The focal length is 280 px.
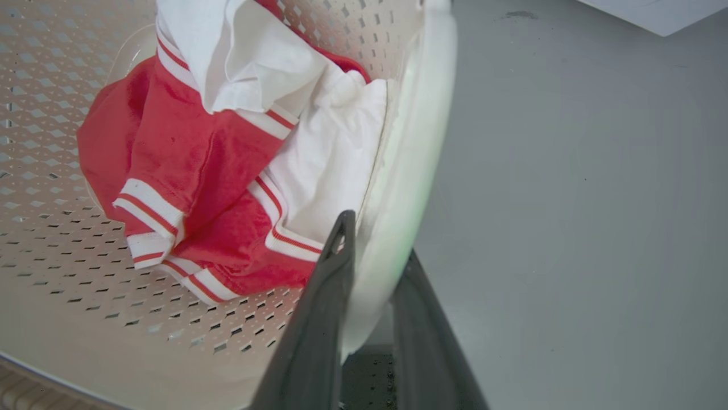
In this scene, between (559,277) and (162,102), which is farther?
(559,277)

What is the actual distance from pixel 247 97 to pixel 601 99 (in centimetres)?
41.2

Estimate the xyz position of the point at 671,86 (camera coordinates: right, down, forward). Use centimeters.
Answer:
(40.3, -15.1, 34.1)

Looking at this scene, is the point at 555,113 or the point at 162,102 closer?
the point at 162,102

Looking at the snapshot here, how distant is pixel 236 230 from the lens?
19.6 centimetres

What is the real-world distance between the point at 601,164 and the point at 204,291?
0.45 m

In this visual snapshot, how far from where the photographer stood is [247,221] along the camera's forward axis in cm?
19.6

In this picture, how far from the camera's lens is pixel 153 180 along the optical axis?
0.564 ft

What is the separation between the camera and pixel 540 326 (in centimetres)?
35.6

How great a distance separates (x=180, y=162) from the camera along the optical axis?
6.81 inches

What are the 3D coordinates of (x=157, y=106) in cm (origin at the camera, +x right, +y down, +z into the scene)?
(-13.7, -6.4, 18.3)

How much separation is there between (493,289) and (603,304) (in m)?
0.15

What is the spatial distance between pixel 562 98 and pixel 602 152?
0.277ft

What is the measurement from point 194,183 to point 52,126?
0.617 feet

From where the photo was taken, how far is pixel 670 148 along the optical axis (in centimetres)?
34.1

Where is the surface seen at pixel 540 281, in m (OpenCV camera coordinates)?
(0.228, 0.101, 0.355)

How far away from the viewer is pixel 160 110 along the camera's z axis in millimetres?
183

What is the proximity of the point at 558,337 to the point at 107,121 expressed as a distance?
53.5cm

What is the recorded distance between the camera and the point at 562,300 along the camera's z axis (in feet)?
1.17

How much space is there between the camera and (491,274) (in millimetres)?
357

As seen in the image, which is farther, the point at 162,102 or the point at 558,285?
the point at 558,285
